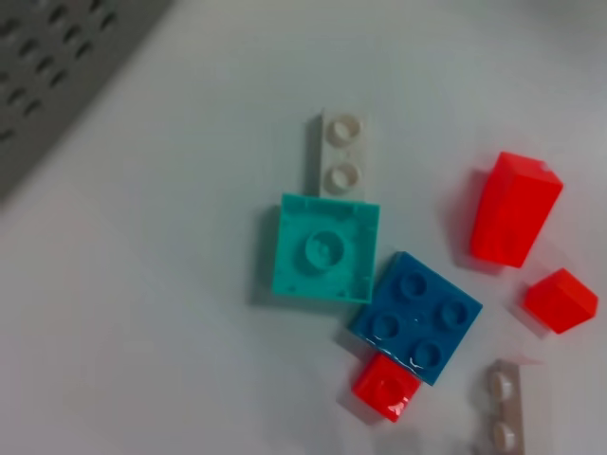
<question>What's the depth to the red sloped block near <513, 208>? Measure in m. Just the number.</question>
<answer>0.182</answer>
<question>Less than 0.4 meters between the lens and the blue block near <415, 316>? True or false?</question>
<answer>True</answer>
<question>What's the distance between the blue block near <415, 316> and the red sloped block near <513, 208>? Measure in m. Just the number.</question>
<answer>0.046</answer>
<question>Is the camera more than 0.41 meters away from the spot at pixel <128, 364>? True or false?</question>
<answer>False</answer>
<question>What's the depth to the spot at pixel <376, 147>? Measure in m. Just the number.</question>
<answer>0.198</answer>
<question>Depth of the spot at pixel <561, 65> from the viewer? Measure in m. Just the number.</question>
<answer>0.204</answer>
